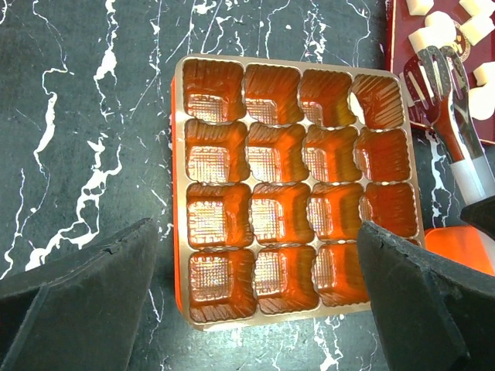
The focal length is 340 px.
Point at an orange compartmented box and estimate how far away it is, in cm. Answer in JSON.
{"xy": [295, 162], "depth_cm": 26.3}
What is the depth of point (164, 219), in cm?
26.6
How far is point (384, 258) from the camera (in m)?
0.117
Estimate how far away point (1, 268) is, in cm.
23.3
